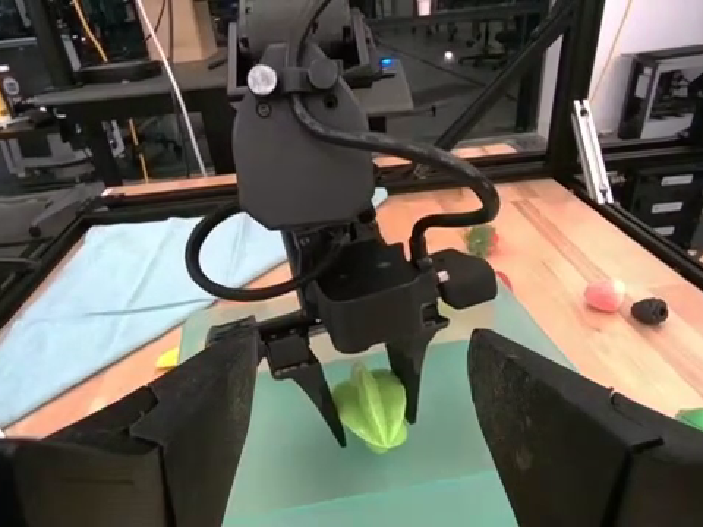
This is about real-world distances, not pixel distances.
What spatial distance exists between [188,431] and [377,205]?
62.9 cm

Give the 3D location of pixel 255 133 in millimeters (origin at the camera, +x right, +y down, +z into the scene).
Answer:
(-40, -54, 195)

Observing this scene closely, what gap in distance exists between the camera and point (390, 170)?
0.749m

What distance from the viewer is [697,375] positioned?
373 mm

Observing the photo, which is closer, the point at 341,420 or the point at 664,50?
the point at 341,420

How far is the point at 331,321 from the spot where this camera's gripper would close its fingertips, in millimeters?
131

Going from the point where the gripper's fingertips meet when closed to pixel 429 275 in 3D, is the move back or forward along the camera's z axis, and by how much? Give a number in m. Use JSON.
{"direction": "forward", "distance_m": 0.136}

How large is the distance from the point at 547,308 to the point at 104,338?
42.9 centimetres

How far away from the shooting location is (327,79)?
0.629ft

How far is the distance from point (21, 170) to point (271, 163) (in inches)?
120.42

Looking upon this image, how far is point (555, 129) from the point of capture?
70.7cm

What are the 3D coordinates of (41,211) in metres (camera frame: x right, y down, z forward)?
(-2.025, -0.341, 2.962)

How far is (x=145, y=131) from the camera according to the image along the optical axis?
302.7 cm

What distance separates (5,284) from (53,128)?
155.9cm

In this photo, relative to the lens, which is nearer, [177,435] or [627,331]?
[177,435]

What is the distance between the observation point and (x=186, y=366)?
8.2 centimetres

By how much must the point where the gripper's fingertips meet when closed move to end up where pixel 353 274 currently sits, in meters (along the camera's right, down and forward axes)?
(-0.002, -0.015, 0.138)

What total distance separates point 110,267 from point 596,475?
0.610 meters

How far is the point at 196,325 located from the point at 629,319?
37.6cm

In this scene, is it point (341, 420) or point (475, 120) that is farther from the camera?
point (475, 120)

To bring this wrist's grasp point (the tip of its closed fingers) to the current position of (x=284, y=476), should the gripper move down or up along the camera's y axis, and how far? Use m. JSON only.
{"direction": "down", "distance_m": 0.122}

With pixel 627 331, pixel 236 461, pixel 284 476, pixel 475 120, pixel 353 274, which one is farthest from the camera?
pixel 475 120

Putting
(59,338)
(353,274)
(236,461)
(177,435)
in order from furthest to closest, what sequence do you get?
(59,338)
(353,274)
(236,461)
(177,435)

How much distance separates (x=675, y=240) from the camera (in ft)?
2.608

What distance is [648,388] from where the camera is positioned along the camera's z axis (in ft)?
1.195

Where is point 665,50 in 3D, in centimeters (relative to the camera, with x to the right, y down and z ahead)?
(209.5, -142.6, 329.3)

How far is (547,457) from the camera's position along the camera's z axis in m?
0.077
